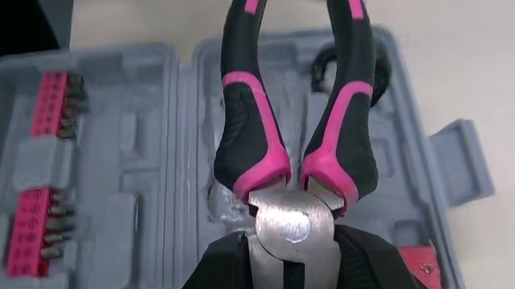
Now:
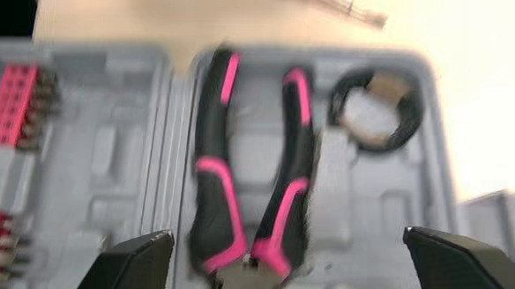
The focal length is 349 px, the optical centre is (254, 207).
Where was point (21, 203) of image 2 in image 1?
[66, 180]
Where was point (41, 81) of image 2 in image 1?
[71, 83]
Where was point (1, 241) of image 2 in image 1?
[53, 210]
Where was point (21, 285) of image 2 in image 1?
[72, 245]
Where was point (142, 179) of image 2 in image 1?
[162, 151]
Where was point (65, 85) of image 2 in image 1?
[90, 86]
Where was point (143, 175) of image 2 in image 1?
[162, 148]
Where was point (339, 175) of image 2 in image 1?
hidden
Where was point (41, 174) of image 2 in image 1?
[78, 157]
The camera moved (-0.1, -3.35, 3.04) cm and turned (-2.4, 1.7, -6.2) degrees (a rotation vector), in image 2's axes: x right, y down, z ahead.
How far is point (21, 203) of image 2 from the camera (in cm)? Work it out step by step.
Same point in image 1: (66, 180)
Lens distortion: small
Without the rotation = (66, 180) rotated by (2.4, -1.7, 6.2) degrees = (56, 143)
Shift in y = 143 - 203 = -60 px
Pixels from centre = 143 - 207 = -64 px
Depth = (focal length * move down - pixels from centre * move ahead) / shift = (349 * (-3.35) - (-64) * 3.04) / (-60) = (-1169.15 - (-194.56)) / (-60) = -974.59 / (-60) = 16.2 cm
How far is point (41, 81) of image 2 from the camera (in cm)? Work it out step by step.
Same point in image 1: (71, 83)
Lens distortion: small
Without the rotation = (71, 83) rotated by (2.4, -1.7, 6.2) degrees = (70, 44)
Shift in y = 44 - 81 = -37 px
Pixels from centre = 44 - 207 = -163 px
Depth = (focal length * move down - pixels from centre * move ahead) / shift = (349 * (-3.35) - (-163) * 3.04) / (-37) = (-1169.15 - (-495.52)) / (-37) = -673.63 / (-37) = 18.2 cm
